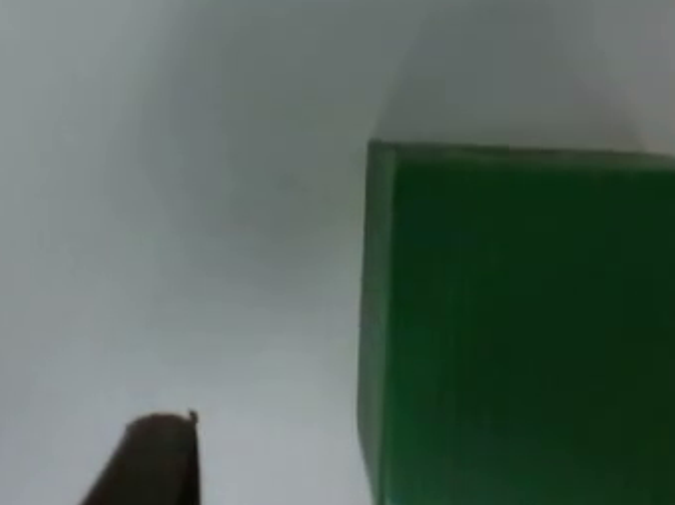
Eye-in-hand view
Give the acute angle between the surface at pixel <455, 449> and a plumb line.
About 87 degrees

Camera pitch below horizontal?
About 83 degrees

